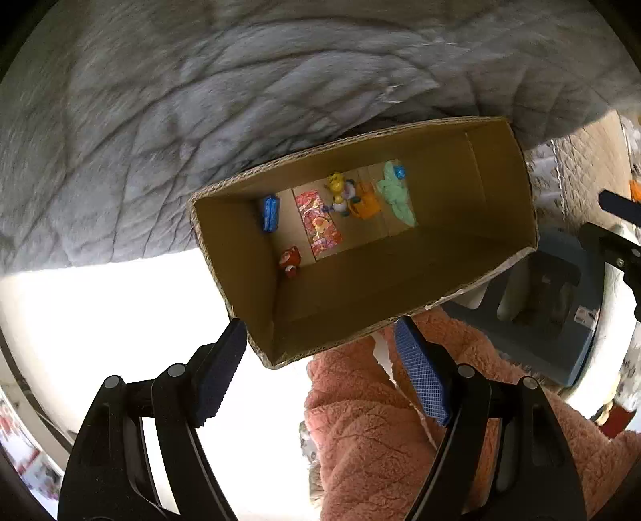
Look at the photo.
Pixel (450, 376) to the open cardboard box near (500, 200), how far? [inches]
Approximately 13.2 inches.
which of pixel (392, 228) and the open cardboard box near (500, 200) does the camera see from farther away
The more distant is pixel (392, 228).
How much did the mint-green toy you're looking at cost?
I can't tell from the image.
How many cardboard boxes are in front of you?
There is one cardboard box.
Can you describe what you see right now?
I see an open cardboard box holding a few small colorful toys and a red patterned packet, with a grey quilted cover on one side, someone in fuzzy pink clothing on the other, and my black gripper jaws in front.
